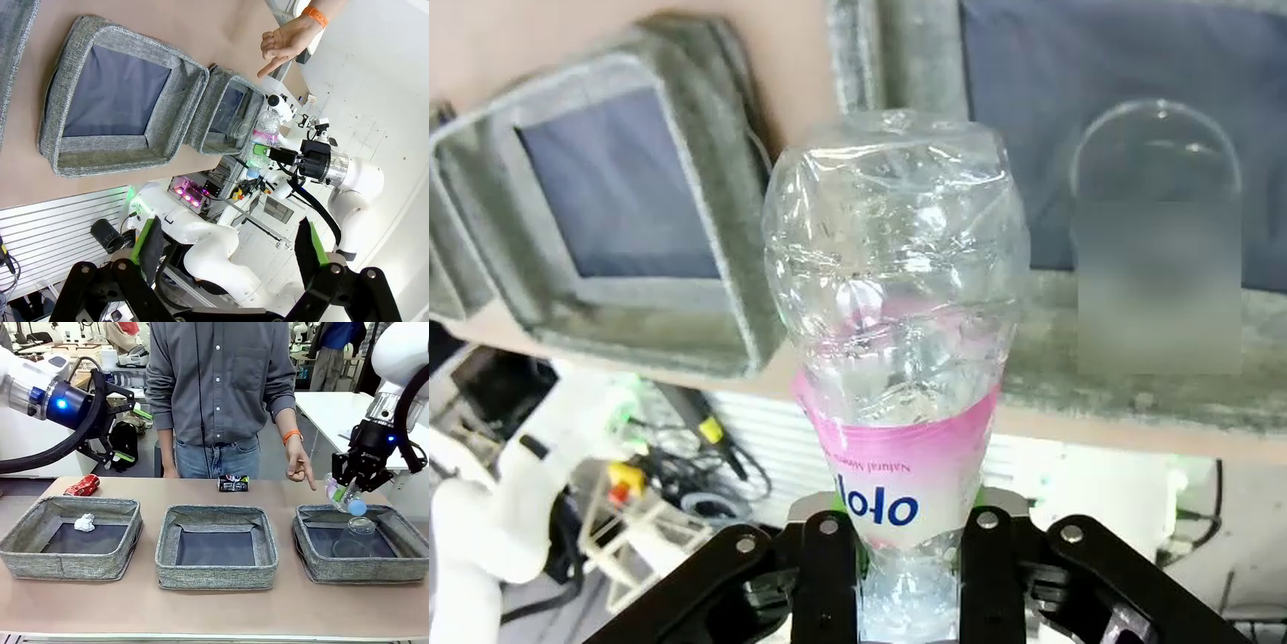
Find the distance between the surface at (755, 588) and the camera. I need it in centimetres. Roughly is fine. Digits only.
10
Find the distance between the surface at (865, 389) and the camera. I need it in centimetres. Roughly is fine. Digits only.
9
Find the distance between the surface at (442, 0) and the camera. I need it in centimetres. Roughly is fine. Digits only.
33
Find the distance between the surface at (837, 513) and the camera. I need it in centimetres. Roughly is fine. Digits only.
11
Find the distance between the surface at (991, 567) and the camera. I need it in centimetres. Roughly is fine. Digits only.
9
